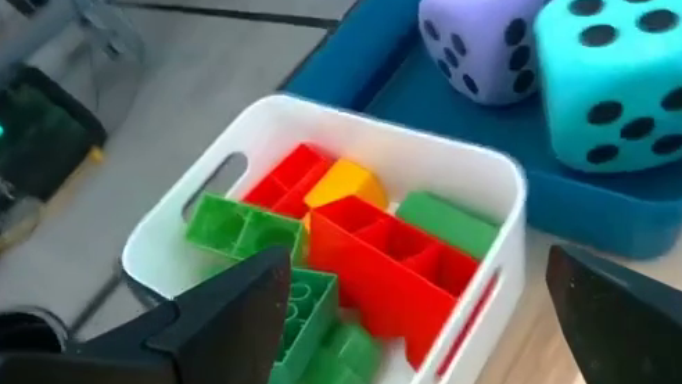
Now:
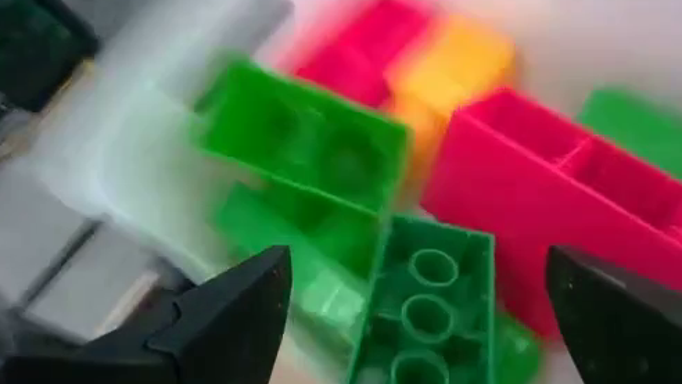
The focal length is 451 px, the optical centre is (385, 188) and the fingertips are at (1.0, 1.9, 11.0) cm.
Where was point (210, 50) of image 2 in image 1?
[199, 185]
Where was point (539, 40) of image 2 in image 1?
[384, 172]
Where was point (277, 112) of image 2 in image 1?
[235, 224]
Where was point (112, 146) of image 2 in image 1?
[142, 240]
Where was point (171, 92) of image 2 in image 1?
[177, 211]
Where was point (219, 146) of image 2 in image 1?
[203, 244]
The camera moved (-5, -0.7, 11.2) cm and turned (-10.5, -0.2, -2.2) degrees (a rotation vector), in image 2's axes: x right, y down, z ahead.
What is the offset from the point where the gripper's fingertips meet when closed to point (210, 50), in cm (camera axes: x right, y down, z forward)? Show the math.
In image 1: (199, 185)
Lens distortion: small
Corrected for the turn = (199, 185) rotated by (10.5, 0.2, 2.2) degrees = (199, 94)
Disparity in y = 94 - 50 = 44 px
Pixels from centre = 94 - 188 = -94 px
Depth = (focal length * move down - pixels from centre * move ahead) / disparity = (451 * (-0.7) - (-94) * 11.2) / 44 = (-315.7 - (-1052.8)) / 44 = 737.1 / 44 = 16.8 cm
Right of the camera ≈ -6.6 cm
Down from the camera ≈ -5.2 cm
Offset = (right, down, depth) - fingertips = (-6.6, -5.2, 16.8) - (1.0, 1.9, 11.0) = (-7.6, -7.1, 5.8) cm
Is that point where the fingertips would close? no
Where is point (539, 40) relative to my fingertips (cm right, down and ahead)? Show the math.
In image 1: (384, 172)
Lens distortion: small
Corrected for the turn = (384, 172) rotated by (10.5, 0.2, 2.2) degrees = (388, 88)
Disparity in x = 388 - 539 = -151 px
Pixels from centre = 388 - 385 = 3 px
Depth = (focal length * move right - pixels from centre * move ahead) / disparity = (451 * (-5) - 3 * 11.2) / (-151) = (-2255 - 33.6) / (-151) = -2288.6 / (-151) = 15.2 cm
Right of the camera = (x - centre x) * depth / focal length = (539 - 385) * 15.2 / 451 = 5.2 cm
Down from the camera = (y - centre y) * depth / focal length = (40 - 188) * 15.2 / 451 = -5.0 cm
Offset = (right, down, depth) - fingertips = (5.2, -5.0, 15.2) - (1.0, 1.9, 11.0) = (4.2, -6.9, 4.2) cm
Is that point where the fingertips would close? no
